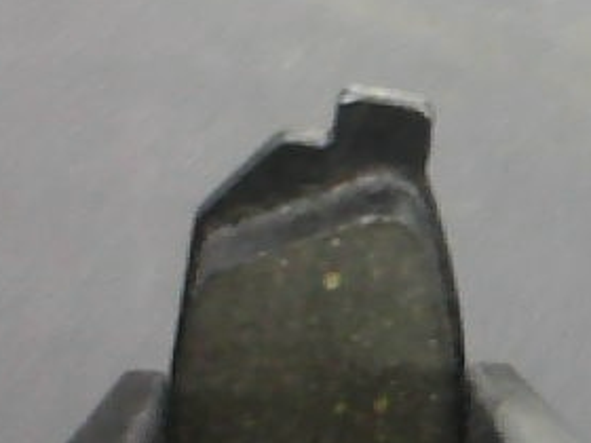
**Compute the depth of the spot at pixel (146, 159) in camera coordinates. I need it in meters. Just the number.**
0.453

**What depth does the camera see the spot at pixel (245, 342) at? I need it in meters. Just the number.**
0.109

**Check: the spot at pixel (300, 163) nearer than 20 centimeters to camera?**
Yes.

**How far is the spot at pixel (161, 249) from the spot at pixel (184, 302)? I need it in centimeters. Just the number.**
32.1

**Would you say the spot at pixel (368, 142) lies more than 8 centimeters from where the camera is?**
Yes.

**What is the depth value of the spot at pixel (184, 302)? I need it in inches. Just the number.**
4.4

